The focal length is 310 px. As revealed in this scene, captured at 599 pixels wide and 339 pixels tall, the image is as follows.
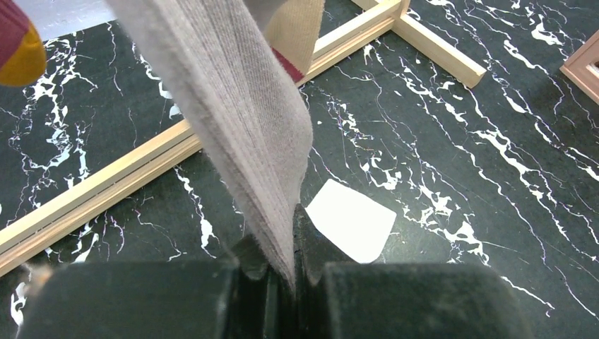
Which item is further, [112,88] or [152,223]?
[112,88]

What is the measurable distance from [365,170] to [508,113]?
7.21 inches

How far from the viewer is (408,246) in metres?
0.285

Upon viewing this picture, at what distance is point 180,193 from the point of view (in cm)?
31.7

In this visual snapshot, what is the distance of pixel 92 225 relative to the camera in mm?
304

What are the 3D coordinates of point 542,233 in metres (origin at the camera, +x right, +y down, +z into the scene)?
(0.235, 0.058, 0.286)

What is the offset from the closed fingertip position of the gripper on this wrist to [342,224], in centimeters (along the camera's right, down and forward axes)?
(4.7, 2.9, 12.8)

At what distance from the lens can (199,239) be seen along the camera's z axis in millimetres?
295

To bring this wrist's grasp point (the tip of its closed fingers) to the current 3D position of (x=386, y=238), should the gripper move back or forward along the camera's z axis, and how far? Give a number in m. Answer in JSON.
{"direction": "forward", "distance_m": 0.122}

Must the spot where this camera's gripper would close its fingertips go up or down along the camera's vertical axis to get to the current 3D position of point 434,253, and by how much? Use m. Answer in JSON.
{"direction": "down", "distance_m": 0.057}

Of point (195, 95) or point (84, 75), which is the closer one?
point (195, 95)

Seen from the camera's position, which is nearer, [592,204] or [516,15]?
[592,204]

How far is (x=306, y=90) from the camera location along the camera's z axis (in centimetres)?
36.9

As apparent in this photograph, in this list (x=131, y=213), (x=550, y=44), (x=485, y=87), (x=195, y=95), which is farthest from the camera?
(x=550, y=44)

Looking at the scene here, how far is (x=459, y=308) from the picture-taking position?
3.0 cm

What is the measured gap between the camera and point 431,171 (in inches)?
12.47

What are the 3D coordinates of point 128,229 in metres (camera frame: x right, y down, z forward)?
(-0.165, 0.056, 0.302)

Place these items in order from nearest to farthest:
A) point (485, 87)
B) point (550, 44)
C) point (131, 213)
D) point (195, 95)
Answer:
point (195, 95), point (131, 213), point (485, 87), point (550, 44)

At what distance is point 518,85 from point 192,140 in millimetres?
382

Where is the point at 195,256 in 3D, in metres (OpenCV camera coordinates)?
(-0.093, 0.080, 0.288)

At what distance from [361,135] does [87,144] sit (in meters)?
0.311

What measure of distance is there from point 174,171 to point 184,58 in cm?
29.6

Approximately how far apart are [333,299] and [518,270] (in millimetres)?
319

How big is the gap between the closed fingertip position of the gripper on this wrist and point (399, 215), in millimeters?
184

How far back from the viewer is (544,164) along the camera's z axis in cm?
31.5

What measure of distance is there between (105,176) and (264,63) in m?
0.256

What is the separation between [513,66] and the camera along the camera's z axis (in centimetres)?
37.3
